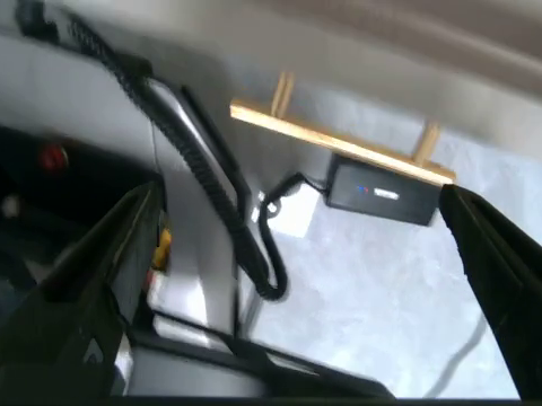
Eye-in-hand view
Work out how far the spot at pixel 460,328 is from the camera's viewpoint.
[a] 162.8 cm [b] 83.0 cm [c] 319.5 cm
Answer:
[b]
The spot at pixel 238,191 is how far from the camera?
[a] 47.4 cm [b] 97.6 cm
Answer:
[a]
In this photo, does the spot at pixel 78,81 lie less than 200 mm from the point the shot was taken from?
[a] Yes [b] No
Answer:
[b]
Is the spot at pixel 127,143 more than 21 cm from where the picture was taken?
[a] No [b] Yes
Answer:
[b]
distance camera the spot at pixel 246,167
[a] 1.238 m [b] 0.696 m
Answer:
[b]
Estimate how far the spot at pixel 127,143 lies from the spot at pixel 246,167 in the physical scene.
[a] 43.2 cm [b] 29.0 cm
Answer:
[b]
